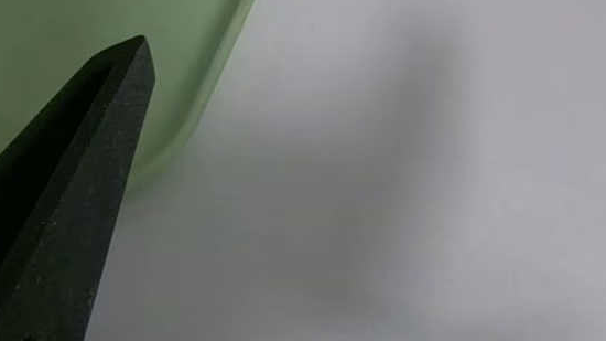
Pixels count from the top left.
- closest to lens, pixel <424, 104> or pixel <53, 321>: pixel <53, 321>
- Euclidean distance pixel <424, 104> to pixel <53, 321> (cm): 13.8
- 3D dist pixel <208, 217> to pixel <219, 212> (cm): 0.3
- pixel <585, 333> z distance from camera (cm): 20.3
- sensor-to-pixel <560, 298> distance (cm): 20.3
